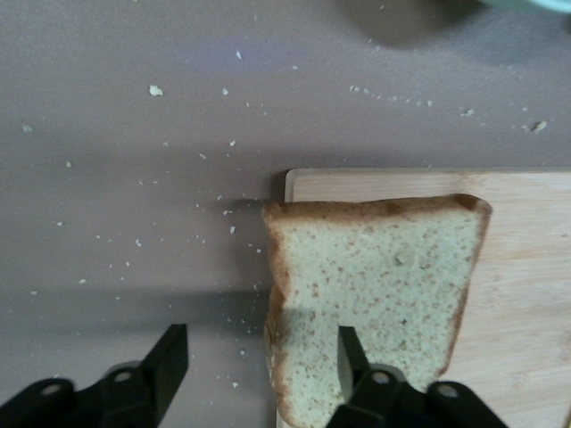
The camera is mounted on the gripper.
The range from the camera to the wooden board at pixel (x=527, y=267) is 0.216 m.
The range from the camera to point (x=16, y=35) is 0.136 m.
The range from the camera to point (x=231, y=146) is 0.167 m.
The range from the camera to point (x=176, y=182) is 0.167 m.
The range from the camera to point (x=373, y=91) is 0.173 m.
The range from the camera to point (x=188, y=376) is 0.205 m.
